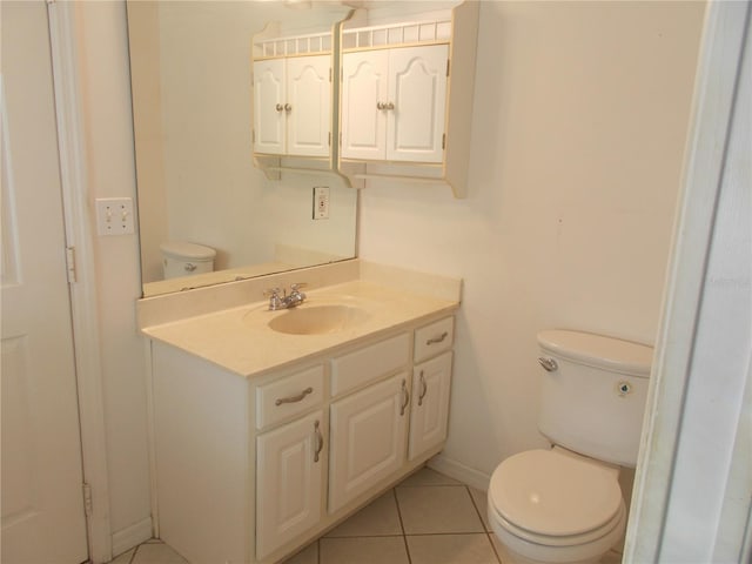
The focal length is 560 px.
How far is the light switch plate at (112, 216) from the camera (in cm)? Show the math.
Opposite edges: (96, 216), (134, 216)
Physical size ~ 12.2 cm
Size in pixels = 134 - 96 = 38 px
Distance = focal length * physical size / size in pixels = 560 * 12.2 / 38 = 179.8 cm
